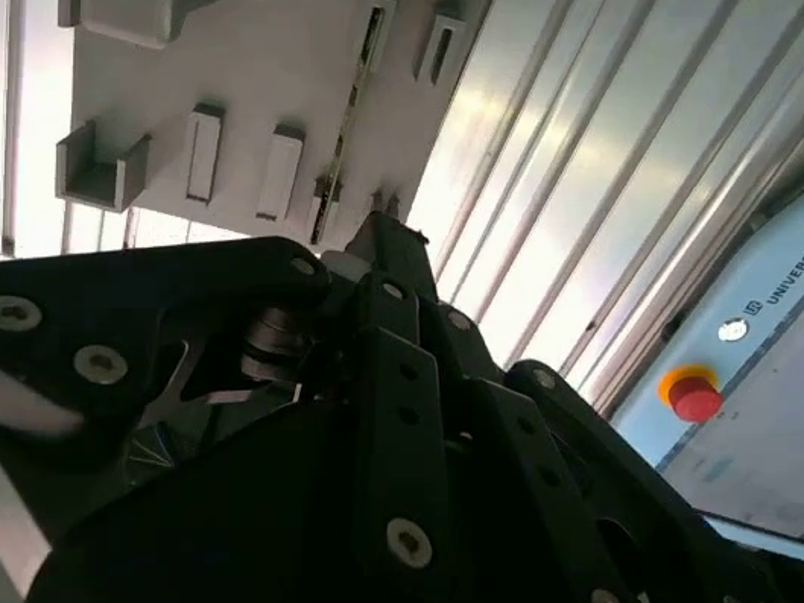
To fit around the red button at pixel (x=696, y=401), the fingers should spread 3.0 centimetres.
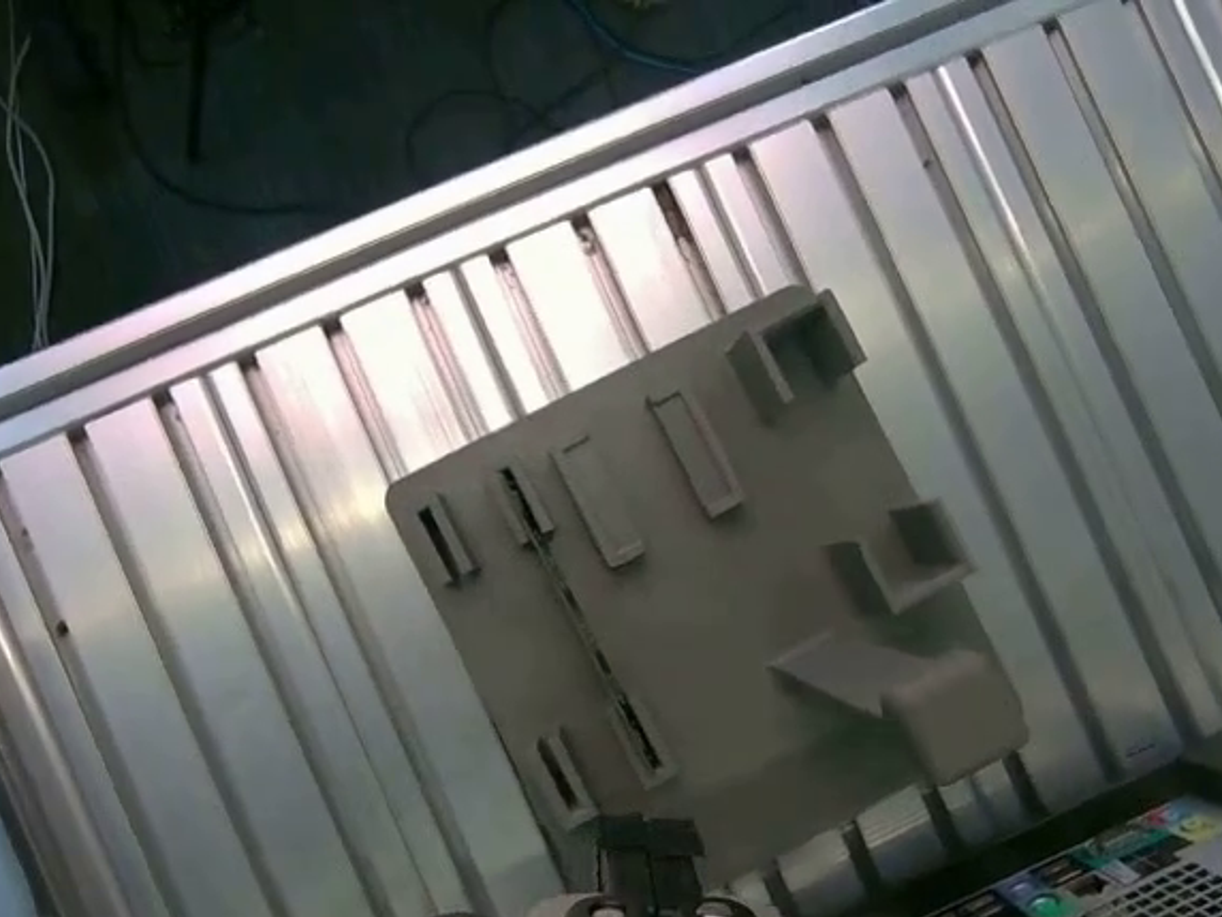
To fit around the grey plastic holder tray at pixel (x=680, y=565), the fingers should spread 20.0 centimetres.
